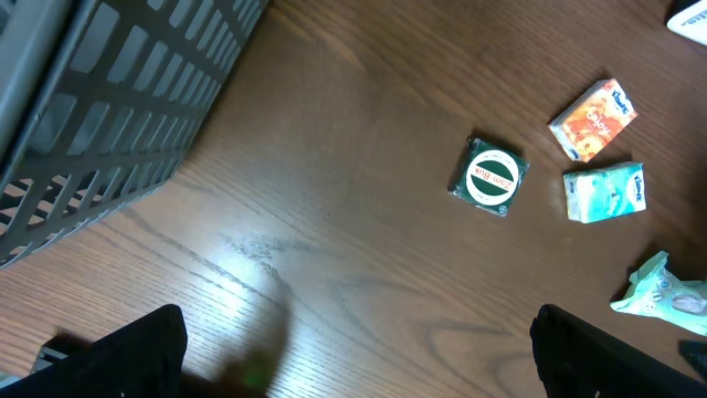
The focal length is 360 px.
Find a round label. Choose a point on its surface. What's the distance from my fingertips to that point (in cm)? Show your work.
Where the fingertips would meet: at (352, 327), depth ≈ 9.5 cm
Round label: at (492, 171), depth ≈ 36.2 cm
Ahead = object depth − fingertip depth = 36.2 − 9.5 = 26.7 cm
Right of the fingertips ≈ 13.8 cm
Down from the fingertips ≈ -6.2 cm
Distance = √(ahead² + right² + down²) = √(26.7² + 13.8² + (-6.2)²) = 30.7 cm
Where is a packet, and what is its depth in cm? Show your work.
Location: (604, 191)
Opposite edges: (601, 169), (610, 217)
Apparent size = √((610 − 601)² + (217 − 169)²) = 49 px
Real size ≈ 5.2 cm
Depth = focal length × real size ÷ apparent size = 360 × 5.2 ÷ 49 = 38.2 cm
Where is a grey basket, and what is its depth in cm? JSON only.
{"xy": [140, 62], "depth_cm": 17.3}
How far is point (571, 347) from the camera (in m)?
0.079
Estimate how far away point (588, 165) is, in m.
0.397
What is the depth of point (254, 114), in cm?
36.1
